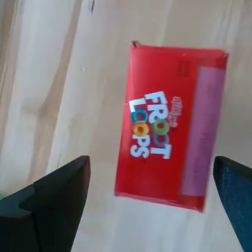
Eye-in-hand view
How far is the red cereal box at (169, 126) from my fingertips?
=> The fingertips are 24 millimetres from the red cereal box at (169, 126).
